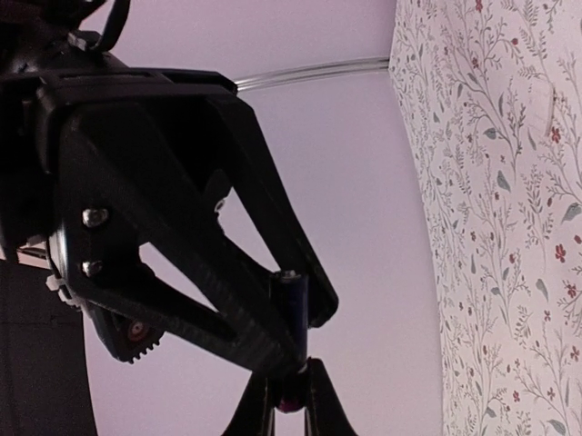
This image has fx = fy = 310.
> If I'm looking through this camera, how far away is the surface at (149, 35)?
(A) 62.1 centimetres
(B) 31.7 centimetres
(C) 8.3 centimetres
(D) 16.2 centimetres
A
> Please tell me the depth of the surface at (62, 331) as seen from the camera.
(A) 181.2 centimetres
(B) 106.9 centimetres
B
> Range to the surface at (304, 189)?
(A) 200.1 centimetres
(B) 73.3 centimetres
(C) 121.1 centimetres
B
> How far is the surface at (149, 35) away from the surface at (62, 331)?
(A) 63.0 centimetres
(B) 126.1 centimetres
B
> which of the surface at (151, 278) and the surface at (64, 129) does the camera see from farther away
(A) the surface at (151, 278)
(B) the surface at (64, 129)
A
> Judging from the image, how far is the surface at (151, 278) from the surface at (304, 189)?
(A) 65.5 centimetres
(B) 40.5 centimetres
A
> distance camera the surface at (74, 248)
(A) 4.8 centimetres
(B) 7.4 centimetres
B
